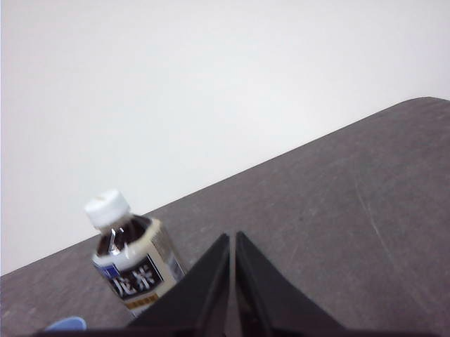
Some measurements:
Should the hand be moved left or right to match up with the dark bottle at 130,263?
Left
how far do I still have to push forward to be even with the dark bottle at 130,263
About 84 millimetres
